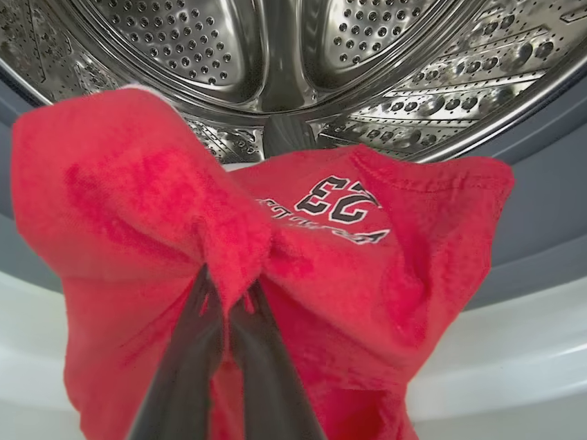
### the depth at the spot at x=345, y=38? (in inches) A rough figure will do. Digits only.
15

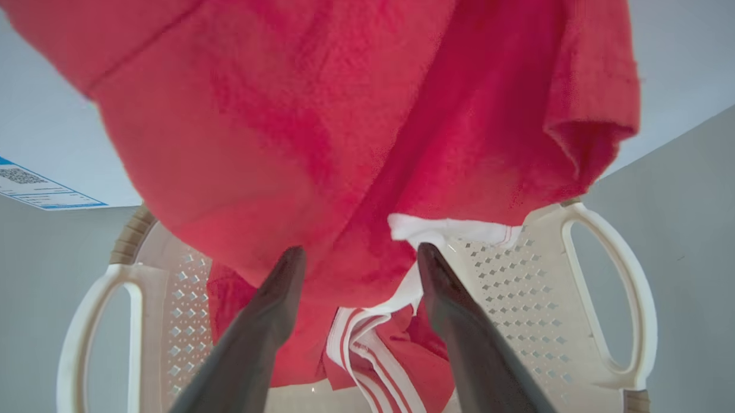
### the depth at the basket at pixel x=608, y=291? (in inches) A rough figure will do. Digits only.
12

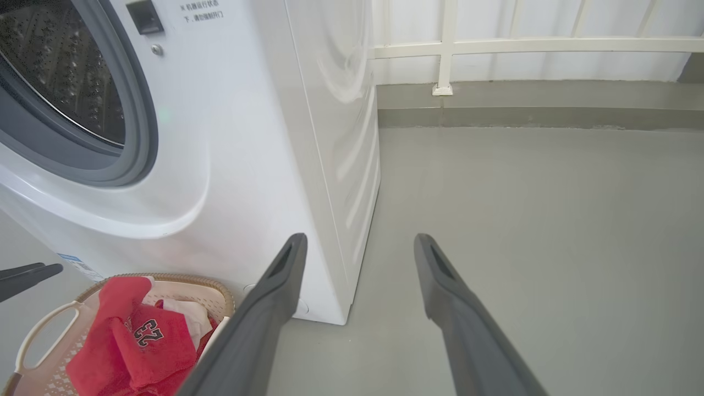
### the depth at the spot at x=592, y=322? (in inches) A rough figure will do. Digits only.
15

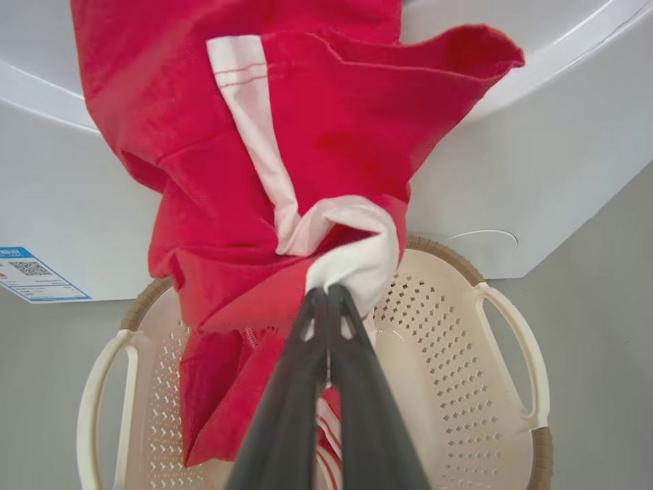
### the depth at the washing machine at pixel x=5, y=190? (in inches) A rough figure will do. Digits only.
8

